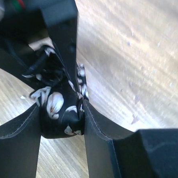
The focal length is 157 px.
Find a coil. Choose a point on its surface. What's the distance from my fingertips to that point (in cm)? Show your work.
Where the fingertips would meet: at (62, 103), depth ≈ 14.9 cm
Coil: at (58, 104), depth ≈ 13.0 cm
Forward = object depth - fingertip depth = 13.0 - 14.9 = -1.9 cm
Right of the fingertips ≈ -0.3 cm
Down from the fingertips ≈ -0.2 cm
Straight-line distance = √(forward² + right² + down²) = √((-1.9)² + (-0.3)² + (-0.2)²) = 1.9 cm
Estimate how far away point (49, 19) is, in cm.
9.5
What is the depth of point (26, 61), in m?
0.133
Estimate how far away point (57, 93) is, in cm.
13.7
